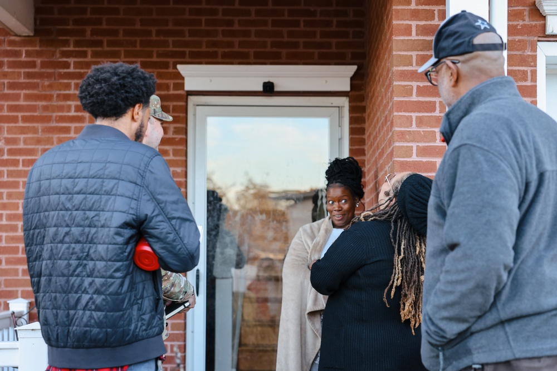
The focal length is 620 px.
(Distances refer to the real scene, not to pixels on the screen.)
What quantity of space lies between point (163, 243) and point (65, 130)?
3387mm

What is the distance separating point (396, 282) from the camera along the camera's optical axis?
2584 mm

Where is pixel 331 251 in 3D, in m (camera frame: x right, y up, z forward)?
(0.23, -0.29, 2.70)

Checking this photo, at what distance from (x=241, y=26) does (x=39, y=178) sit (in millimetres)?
3332

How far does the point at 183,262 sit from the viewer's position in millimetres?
2082

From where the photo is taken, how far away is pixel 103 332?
200 centimetres

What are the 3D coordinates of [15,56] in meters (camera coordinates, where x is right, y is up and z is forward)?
(-2.15, 1.06, 5.09)

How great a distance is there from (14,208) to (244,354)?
221cm

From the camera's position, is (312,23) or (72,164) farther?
(312,23)

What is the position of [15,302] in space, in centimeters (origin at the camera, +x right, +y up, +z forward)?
(-204, -91, 483)

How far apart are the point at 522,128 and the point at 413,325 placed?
122 cm

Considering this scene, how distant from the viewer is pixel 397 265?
2.59 metres

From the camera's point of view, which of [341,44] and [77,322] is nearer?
[77,322]

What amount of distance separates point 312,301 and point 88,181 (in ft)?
6.01

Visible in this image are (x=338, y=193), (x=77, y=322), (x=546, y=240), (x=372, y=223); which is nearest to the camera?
(x=546, y=240)

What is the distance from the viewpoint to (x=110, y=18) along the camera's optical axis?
513cm

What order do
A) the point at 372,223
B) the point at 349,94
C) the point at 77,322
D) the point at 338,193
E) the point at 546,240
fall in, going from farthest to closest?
the point at 349,94 > the point at 338,193 > the point at 372,223 > the point at 77,322 > the point at 546,240

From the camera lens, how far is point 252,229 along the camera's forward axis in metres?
5.21

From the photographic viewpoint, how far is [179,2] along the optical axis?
5.16 meters

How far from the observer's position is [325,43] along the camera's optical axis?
5.14 meters

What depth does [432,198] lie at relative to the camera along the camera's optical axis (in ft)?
6.06

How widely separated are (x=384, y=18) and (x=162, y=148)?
2.06 meters

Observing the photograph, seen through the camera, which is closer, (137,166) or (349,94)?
(137,166)
